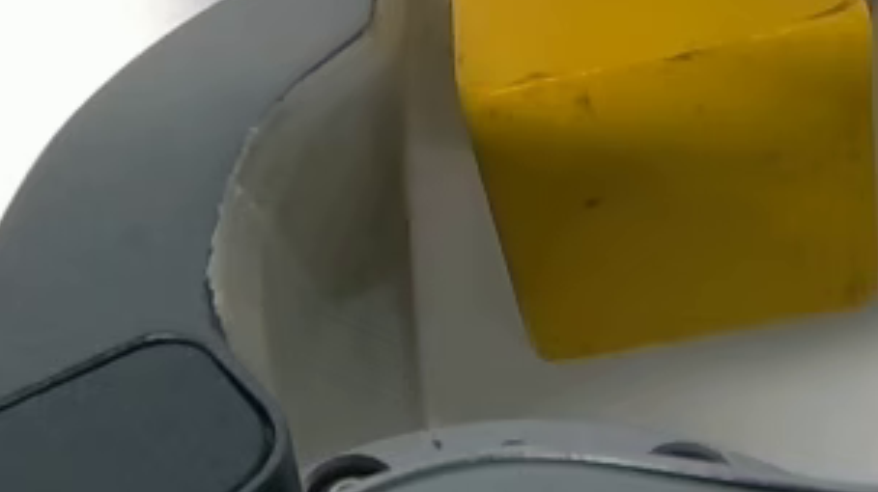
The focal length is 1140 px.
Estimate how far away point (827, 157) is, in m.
0.117
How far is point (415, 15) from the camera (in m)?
0.154
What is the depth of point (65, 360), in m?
0.074
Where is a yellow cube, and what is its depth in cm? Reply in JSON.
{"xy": [665, 96], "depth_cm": 11.3}
